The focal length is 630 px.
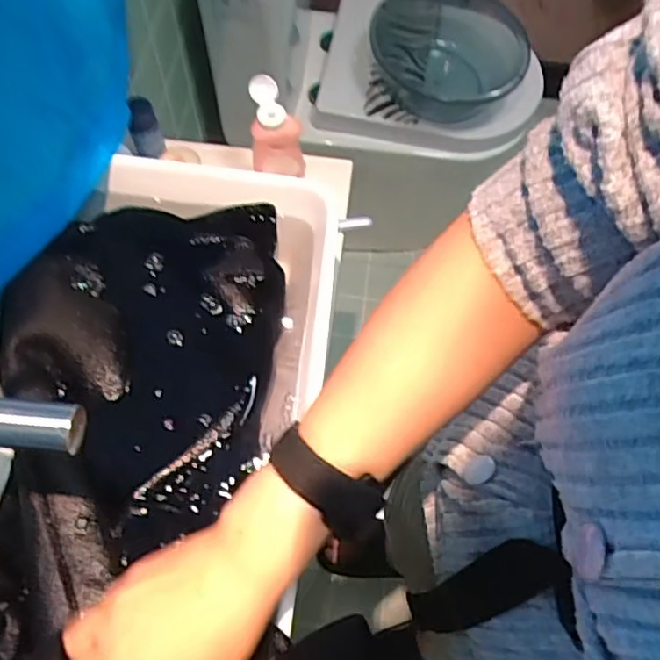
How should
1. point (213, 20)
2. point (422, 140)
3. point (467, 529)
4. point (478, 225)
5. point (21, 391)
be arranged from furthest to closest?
point (422, 140) > point (213, 20) > point (21, 391) > point (467, 529) > point (478, 225)

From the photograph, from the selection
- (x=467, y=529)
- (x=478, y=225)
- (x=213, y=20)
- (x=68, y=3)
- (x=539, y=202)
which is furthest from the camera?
(x=213, y=20)

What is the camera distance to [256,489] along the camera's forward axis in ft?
1.099

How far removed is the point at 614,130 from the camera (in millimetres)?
227

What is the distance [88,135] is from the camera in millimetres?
545

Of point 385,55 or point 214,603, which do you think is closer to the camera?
point 214,603

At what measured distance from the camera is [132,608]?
1.126 ft

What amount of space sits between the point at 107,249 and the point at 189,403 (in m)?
0.164

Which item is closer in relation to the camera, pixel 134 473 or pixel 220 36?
pixel 134 473

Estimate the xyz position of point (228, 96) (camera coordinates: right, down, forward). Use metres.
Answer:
(-0.216, -0.498, 1.338)

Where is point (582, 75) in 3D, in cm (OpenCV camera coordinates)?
(10.0, -10.1, 24.9)

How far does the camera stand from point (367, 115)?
3.809ft

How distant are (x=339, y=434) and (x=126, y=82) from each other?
1.493ft

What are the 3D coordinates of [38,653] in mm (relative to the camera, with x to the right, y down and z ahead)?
(-171, 189, 368)

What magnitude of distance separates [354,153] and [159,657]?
103.5cm

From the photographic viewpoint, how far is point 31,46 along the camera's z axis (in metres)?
0.471

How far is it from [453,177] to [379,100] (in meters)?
0.232

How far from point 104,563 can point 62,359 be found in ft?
0.521

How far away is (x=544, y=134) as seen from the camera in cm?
28.3

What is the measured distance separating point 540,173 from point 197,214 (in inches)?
14.84

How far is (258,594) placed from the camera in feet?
1.079

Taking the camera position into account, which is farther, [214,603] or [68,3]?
[68,3]

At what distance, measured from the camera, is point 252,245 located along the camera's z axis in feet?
1.835
